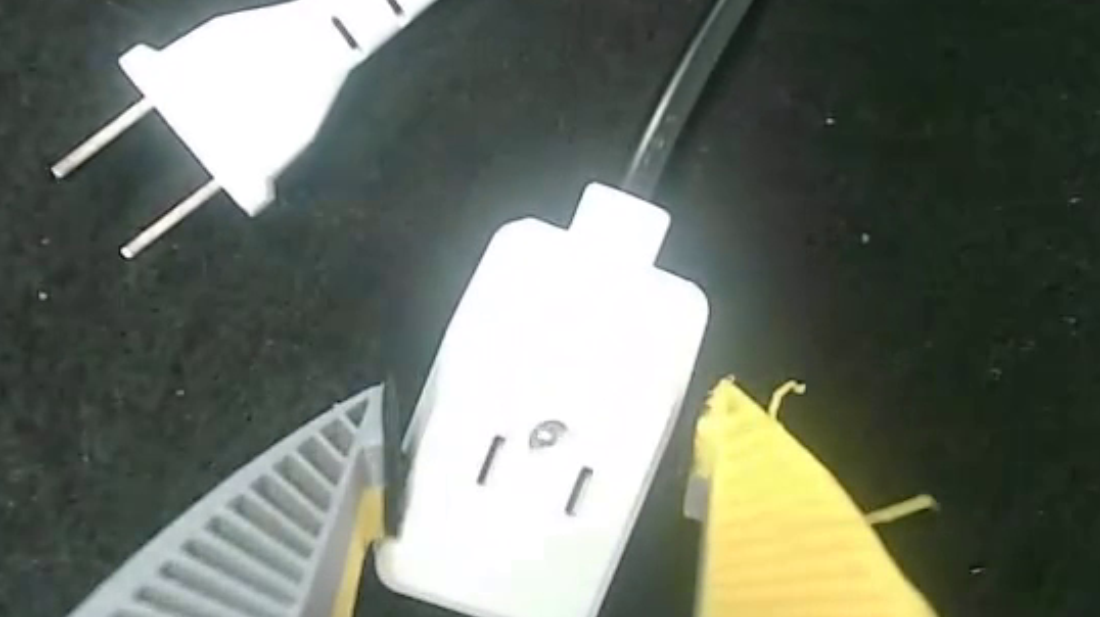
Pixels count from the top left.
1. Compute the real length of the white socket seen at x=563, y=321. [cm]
About 5.9 centimeters.
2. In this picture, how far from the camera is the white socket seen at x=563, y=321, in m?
About 0.120 meters.
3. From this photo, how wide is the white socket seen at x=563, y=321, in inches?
About 1.3 inches.
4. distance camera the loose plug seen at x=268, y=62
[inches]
About 4.7 inches.
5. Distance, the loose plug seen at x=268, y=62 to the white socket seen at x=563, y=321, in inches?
About 2.0 inches.
